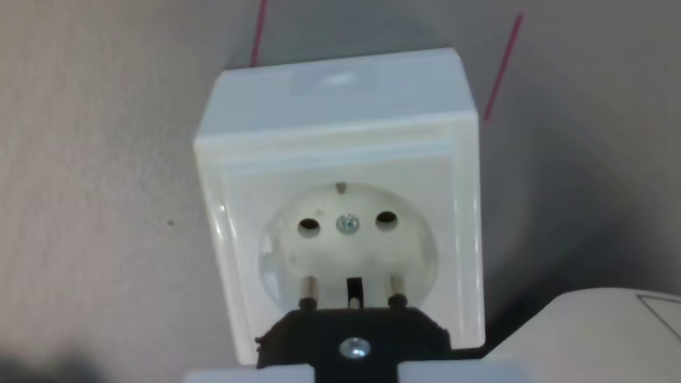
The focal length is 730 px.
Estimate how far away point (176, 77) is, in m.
0.20
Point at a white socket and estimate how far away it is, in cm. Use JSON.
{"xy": [366, 140], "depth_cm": 15.1}
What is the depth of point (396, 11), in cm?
18.8
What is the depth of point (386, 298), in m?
0.18
